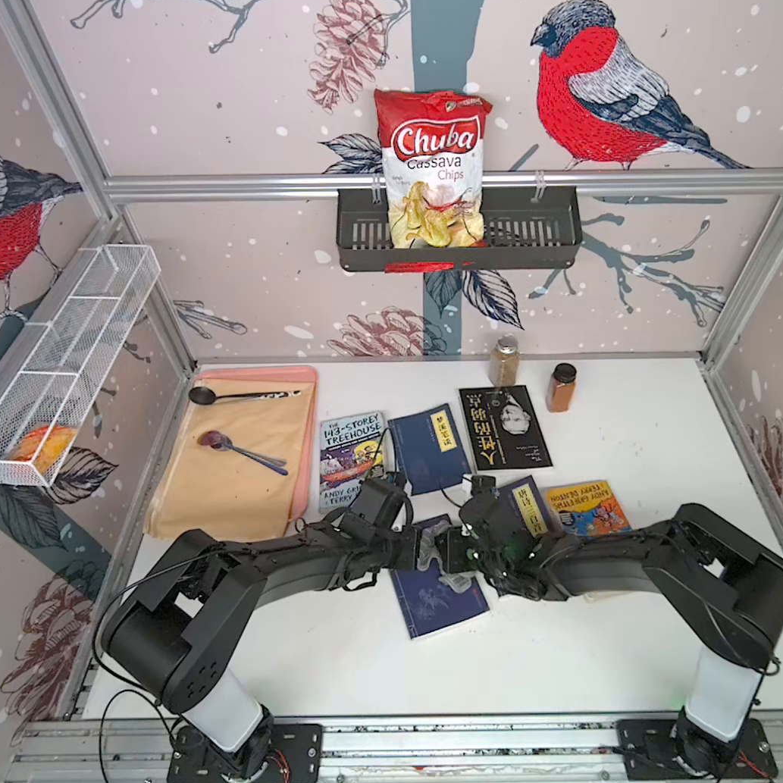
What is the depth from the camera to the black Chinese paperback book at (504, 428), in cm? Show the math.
Real size ≈ 14.5 cm
Edges: (469, 436), (538, 421)
Size in the image = √((538 - 469)² + (436 - 421)²) = 71 px
Focal length ≈ 550 px
Distance from the camera = focal length · real size / size in the image = 550 · 14.5 / 71 = 112.3 cm
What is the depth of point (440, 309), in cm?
120.3
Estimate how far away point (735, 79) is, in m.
0.851
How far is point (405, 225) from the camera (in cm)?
89.9
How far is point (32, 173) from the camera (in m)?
0.805
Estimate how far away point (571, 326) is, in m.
1.229
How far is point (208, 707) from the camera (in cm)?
54.3
